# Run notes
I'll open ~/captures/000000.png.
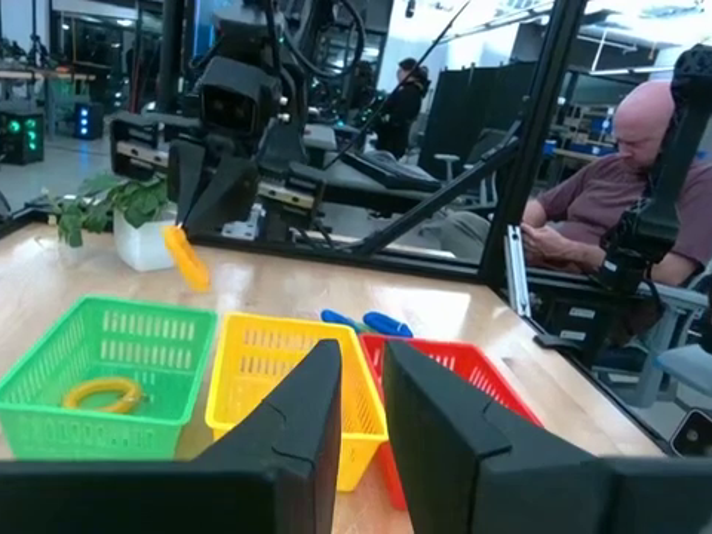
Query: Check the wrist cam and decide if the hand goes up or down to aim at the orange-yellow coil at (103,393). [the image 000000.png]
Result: Go down to aim at the orange-yellow coil at (103,393).
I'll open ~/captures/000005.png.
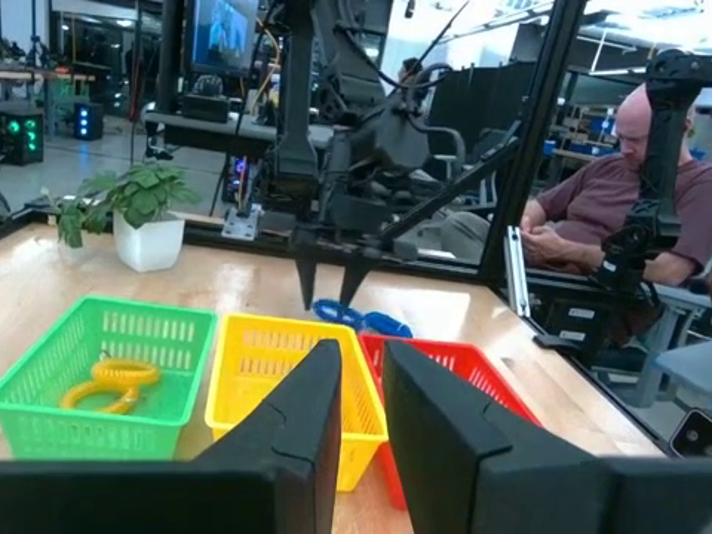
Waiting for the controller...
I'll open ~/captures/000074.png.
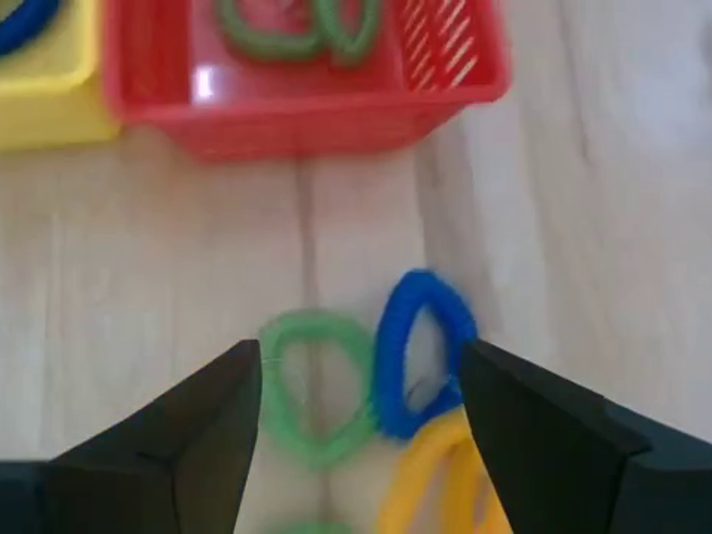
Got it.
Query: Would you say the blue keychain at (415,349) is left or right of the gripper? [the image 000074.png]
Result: I'd say right.
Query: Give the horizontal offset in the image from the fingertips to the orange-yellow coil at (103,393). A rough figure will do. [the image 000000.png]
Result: About 17 centimeters to the left, I think.
